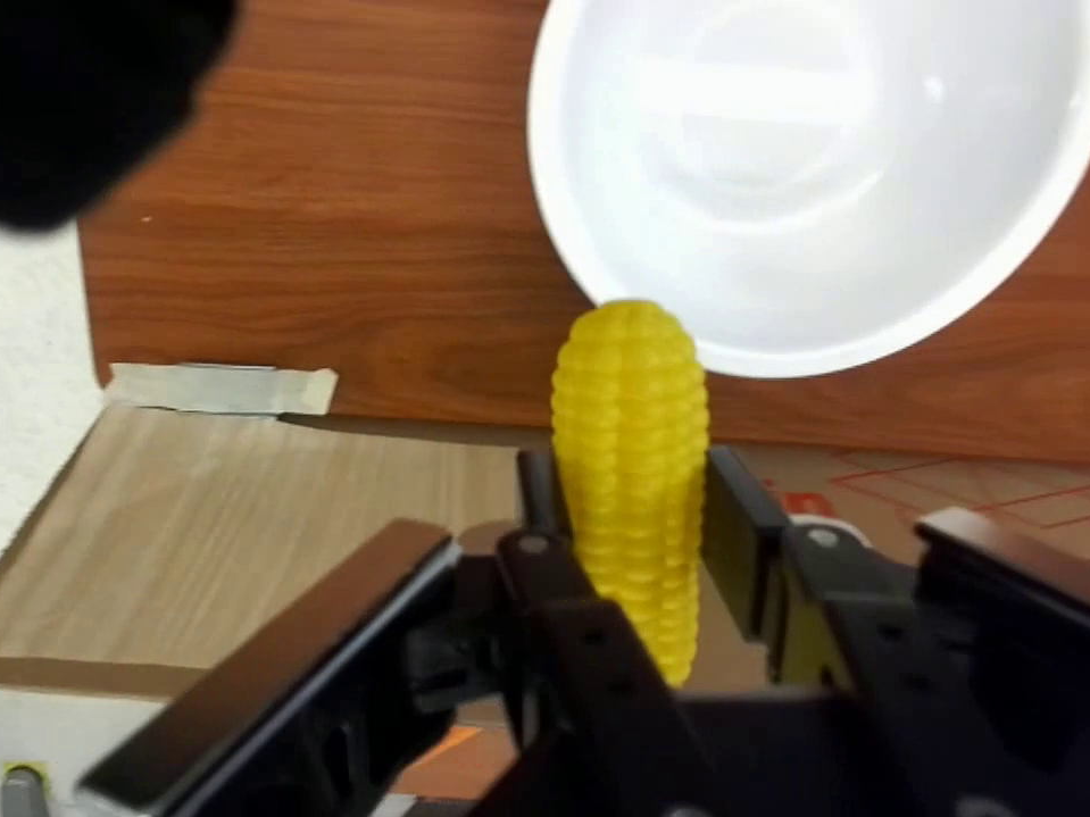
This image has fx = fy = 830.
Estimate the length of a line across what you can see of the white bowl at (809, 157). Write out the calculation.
Real size ≈ 21.5 cm
Edge pixels: (535, 188), (1074, 188)
Size in pixels = 1074 − 535 = 539 px
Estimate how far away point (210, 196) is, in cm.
40.7
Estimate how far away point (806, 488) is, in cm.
42.4
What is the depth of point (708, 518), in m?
0.163
